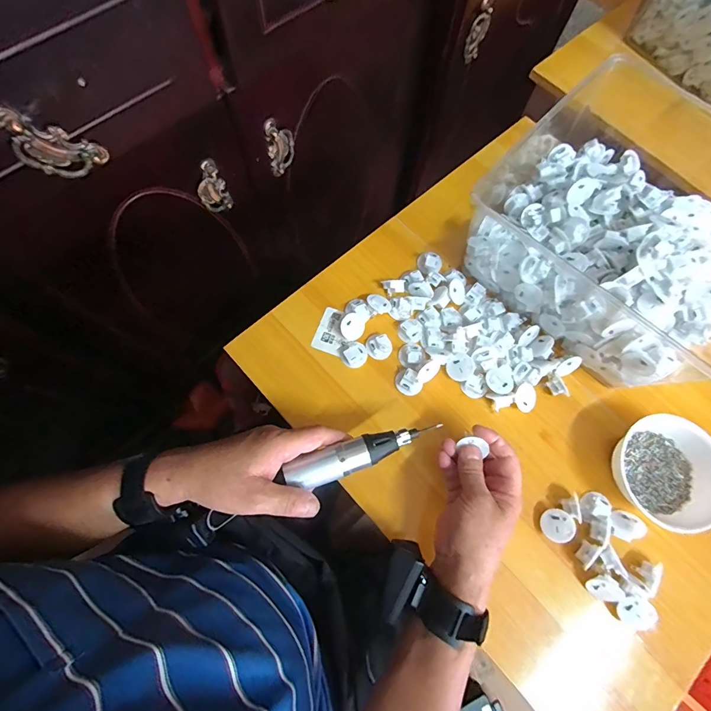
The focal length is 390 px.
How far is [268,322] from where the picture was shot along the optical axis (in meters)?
0.484

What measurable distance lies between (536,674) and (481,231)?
561 millimetres

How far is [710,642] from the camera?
40.4 centimetres

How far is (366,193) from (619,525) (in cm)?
65.5

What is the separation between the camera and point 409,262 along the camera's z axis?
535 mm

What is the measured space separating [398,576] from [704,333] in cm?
39.5

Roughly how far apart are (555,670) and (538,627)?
1.81 inches

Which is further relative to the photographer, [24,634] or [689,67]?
[689,67]

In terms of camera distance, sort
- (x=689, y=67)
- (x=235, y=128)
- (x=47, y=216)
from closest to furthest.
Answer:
(x=47, y=216) < (x=235, y=128) < (x=689, y=67)

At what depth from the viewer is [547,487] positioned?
44.4 cm

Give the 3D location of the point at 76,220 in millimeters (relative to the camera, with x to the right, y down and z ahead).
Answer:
(-294, -142, 408)

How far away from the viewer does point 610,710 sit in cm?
42.2

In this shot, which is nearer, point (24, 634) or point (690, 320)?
point (24, 634)

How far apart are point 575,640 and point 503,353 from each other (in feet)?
1.199

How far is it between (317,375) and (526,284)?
10.53 inches

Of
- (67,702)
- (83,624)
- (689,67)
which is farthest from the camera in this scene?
(689,67)

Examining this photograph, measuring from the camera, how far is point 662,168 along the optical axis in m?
0.527

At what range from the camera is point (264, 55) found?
418mm

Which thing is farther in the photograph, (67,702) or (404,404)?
(404,404)

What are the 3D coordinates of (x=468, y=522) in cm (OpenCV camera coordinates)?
(10.2, 15.1, 35.2)

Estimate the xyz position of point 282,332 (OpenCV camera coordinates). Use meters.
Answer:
(-0.091, -0.028, 0.482)

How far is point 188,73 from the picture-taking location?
15.16 inches

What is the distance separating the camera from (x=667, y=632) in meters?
0.433
